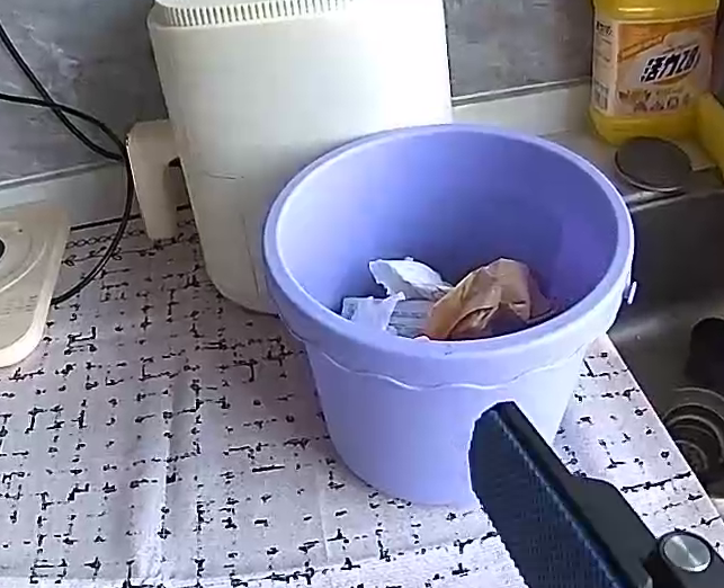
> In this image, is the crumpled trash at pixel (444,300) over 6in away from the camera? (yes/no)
yes
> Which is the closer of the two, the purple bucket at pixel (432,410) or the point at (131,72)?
the purple bucket at pixel (432,410)
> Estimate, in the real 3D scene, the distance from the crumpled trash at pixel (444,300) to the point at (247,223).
165mm
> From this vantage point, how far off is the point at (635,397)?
466mm
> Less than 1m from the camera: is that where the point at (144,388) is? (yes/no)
yes
